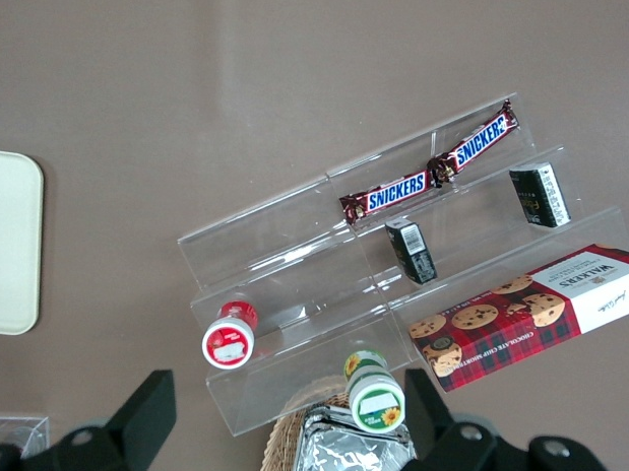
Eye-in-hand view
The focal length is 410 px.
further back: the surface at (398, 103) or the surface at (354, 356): The surface at (398, 103)
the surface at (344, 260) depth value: 588 millimeters
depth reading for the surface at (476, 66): 560 millimeters
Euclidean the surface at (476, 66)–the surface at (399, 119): 127 millimeters
